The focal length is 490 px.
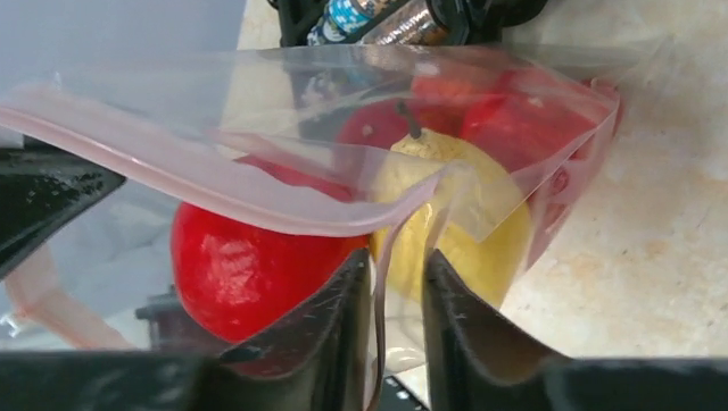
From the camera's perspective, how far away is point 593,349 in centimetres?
31.7

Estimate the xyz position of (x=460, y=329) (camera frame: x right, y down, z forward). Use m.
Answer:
(0.017, 0.021, 0.084)

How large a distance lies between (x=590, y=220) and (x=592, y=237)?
1.1 cm

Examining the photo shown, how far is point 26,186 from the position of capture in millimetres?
155

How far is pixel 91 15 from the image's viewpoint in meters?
0.625

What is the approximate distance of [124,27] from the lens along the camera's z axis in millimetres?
653

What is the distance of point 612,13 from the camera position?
0.996ft

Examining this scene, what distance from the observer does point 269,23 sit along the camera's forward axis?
24.49 inches

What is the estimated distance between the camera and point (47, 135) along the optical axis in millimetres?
138

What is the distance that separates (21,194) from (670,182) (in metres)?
0.313

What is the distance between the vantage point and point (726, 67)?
0.256 m

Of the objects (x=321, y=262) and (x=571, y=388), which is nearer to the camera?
(x=571, y=388)

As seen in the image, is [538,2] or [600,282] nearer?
[538,2]

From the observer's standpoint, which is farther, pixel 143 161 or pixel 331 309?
pixel 143 161

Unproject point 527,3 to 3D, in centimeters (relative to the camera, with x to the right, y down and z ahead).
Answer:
(10.0, -12.4, 28.8)

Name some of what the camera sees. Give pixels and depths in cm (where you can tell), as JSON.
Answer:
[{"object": "red apple", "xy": [233, 258], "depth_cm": 17.5}, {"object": "yellow pear", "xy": [470, 212]}, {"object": "pink-red zipper", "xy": [190, 154], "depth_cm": 13.4}]

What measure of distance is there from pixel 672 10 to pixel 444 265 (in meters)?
0.264

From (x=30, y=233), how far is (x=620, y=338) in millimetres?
314
